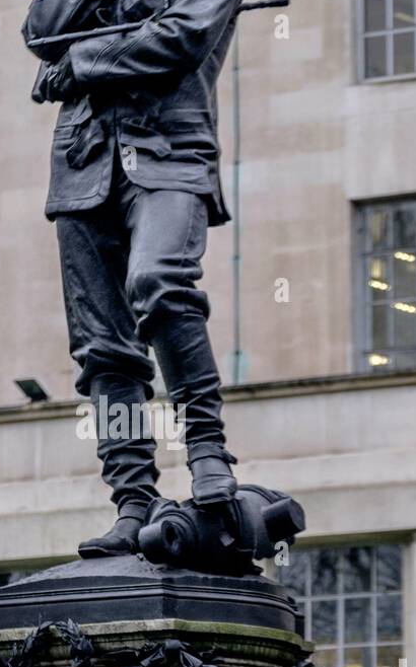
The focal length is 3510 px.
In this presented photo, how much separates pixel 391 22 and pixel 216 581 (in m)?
25.3

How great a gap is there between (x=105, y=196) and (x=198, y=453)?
1330mm

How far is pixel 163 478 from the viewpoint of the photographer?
4103cm

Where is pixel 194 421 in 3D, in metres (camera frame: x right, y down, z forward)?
(-0.07, 0.42, 16.95)

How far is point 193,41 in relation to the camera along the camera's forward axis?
663 inches

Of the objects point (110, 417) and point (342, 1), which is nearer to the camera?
point (110, 417)

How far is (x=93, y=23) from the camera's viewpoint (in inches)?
680

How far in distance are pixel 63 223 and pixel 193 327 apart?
0.97 meters

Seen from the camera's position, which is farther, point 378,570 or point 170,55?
point 378,570

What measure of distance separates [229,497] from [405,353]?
78.7 ft

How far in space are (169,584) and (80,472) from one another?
2574 cm

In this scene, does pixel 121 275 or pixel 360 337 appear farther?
pixel 360 337

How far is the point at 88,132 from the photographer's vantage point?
1714cm

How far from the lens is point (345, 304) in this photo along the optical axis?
133ft

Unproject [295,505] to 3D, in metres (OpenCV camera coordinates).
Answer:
(0.43, 0.84, 17.20)

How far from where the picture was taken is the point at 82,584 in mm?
16364

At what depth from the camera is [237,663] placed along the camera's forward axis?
16132 mm

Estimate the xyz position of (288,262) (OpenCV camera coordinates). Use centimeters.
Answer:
(94, -83, 4097)

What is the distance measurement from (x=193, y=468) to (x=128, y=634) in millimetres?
1109

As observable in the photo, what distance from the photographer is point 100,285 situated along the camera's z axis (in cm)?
1725

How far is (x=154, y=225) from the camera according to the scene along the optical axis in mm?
16844
